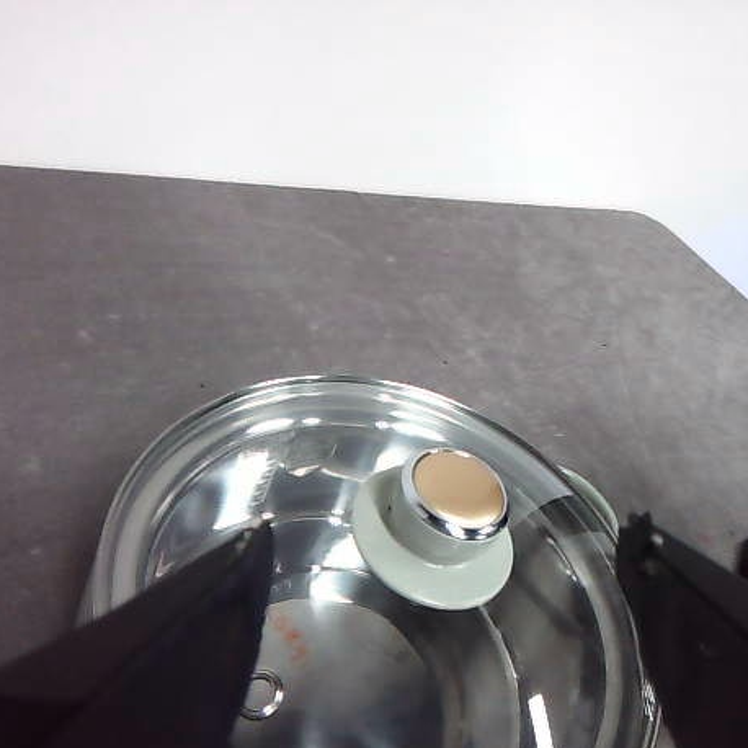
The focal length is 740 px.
How much more must the gripper move forward for its fingers to be level with the lid @ column 389, row 572, in m? Number only.
Answer: 0.120
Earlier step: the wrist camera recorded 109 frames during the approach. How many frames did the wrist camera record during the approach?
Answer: The wrist camera recorded 109 frames during the approach.
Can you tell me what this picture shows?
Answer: Two dark gripper fingers reach over a pot with a clear glass lid and a pale green knob, sitting on a grey tabletop.
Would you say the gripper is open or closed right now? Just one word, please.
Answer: Open
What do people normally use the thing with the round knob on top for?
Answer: Covering a pot while cooking
Figure out whether the lid @ column 389, row 572 lies left or right of the hand.
Answer: left
